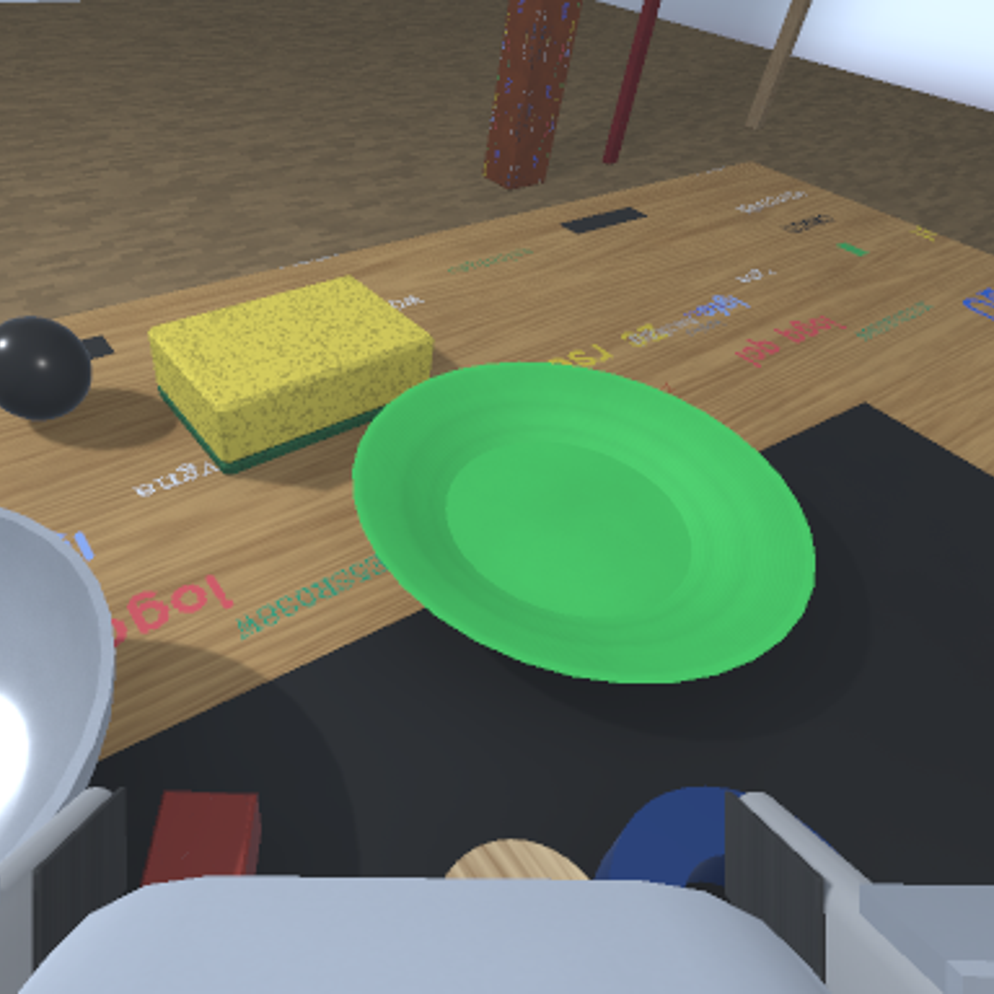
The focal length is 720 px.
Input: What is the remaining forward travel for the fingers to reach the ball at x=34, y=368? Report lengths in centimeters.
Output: 14.9 centimeters
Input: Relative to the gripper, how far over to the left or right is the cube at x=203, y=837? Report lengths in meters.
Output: 0.051 meters to the left
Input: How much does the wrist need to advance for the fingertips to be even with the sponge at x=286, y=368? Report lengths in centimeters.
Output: 16.2 centimeters
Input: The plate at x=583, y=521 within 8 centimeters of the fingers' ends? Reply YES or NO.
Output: NO
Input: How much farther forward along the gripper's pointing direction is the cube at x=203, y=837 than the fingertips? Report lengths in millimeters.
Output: 39 millimeters
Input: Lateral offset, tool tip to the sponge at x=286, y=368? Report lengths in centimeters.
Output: 5.5 centimeters to the left
